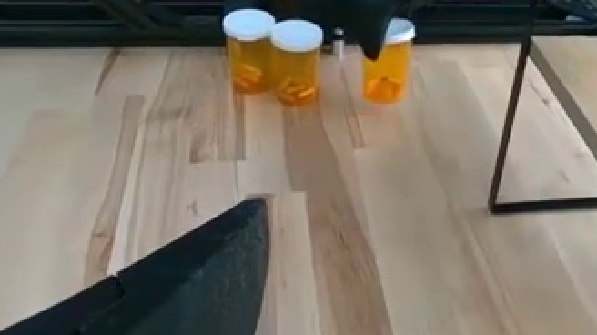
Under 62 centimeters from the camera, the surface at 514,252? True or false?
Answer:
True
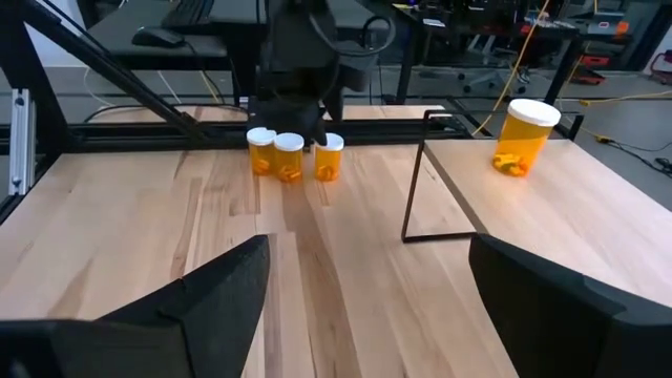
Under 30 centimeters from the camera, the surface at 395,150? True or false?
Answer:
False
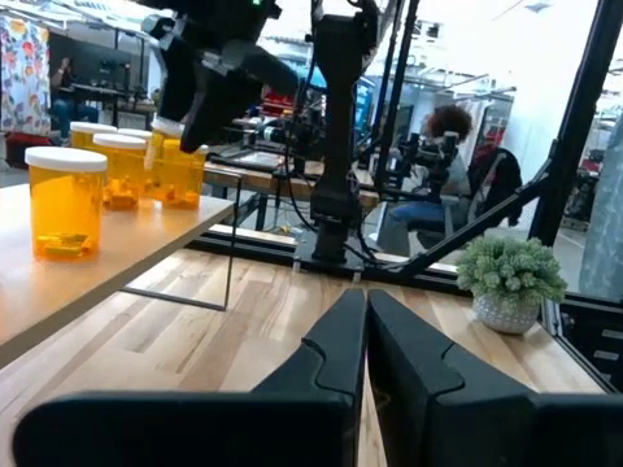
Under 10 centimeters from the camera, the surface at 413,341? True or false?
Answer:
True
